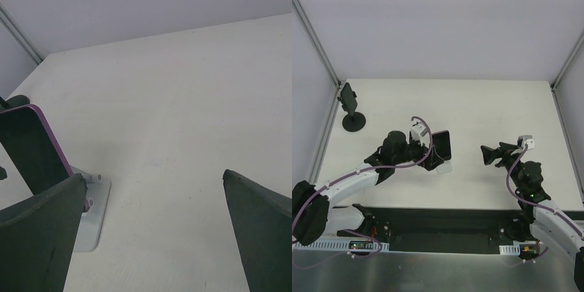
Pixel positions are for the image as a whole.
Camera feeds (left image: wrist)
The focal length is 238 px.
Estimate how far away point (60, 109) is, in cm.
57.3
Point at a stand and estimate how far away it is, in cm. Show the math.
Pixel: (92, 213)
Edge pixels: (91, 174), (93, 250)
Size in the image = sqrt((93 - 91)**2 + (250 - 174)**2) = 76 px
True size ~ 11.3 cm
Distance from the camera = focal length * true size / size in the image = 238 * 11.3 / 76 = 35.4 cm
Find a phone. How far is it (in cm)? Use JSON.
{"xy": [28, 149], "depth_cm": 27.4}
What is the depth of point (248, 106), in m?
0.370
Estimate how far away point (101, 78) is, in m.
0.596
